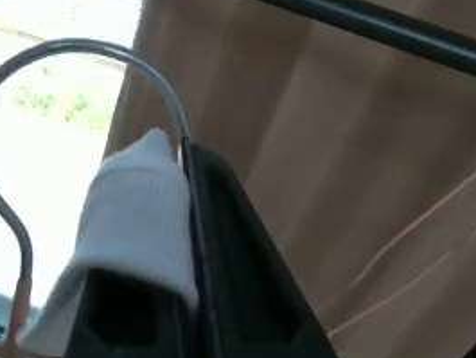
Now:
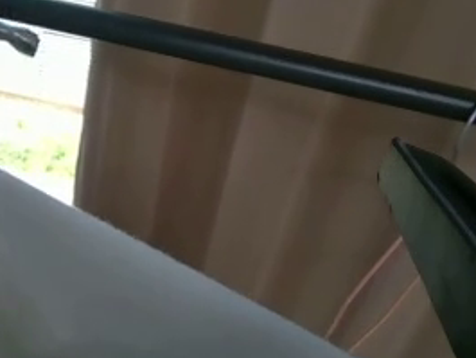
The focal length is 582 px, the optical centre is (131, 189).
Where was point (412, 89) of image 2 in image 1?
out of view
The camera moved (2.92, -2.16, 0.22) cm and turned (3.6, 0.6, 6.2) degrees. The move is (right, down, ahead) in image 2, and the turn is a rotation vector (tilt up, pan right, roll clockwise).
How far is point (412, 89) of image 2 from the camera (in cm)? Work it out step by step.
Match in image 1: out of view, so can't triangulate
Depth ≈ 38.8 cm
